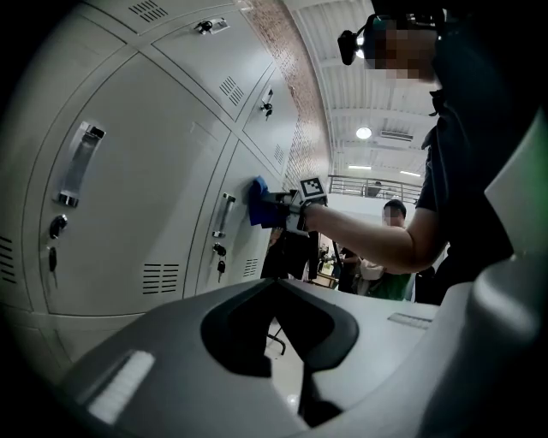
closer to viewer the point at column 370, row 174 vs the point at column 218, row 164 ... The point at column 218, row 164.
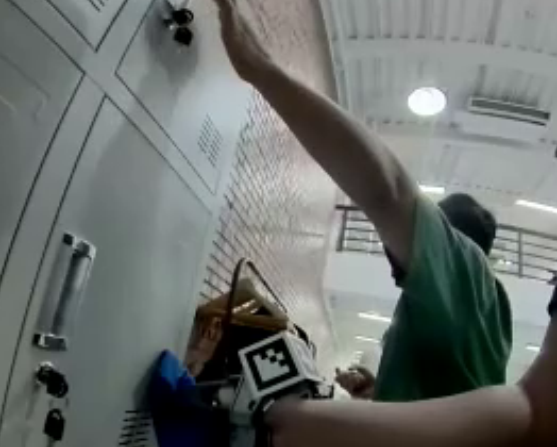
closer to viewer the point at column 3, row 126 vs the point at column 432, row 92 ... The point at column 3, row 126.
